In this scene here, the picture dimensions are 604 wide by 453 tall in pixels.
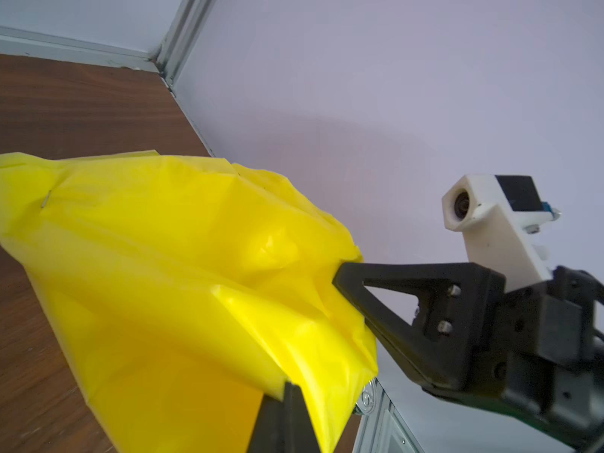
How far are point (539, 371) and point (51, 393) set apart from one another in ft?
1.097

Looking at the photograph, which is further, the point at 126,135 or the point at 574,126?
the point at 126,135

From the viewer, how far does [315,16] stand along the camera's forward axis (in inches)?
13.70

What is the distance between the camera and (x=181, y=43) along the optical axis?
16.49 inches

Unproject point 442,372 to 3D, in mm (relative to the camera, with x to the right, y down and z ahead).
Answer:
(71, 70, 133)

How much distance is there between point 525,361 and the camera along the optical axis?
116 millimetres

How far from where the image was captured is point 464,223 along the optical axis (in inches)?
7.63

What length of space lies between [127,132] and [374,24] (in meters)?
0.354

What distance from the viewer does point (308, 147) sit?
1.333 feet

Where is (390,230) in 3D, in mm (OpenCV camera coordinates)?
(132, 8, 401)

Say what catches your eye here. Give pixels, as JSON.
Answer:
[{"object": "sheet", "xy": [153, 255]}]

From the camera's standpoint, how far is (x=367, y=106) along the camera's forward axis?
0.359 m

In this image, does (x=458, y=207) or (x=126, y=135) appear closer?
(x=458, y=207)

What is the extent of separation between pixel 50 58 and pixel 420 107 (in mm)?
479

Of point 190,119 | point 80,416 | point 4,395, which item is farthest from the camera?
point 190,119

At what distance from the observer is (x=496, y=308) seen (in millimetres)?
145

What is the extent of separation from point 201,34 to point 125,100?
0.160m

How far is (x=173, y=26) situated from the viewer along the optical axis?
40.9 centimetres
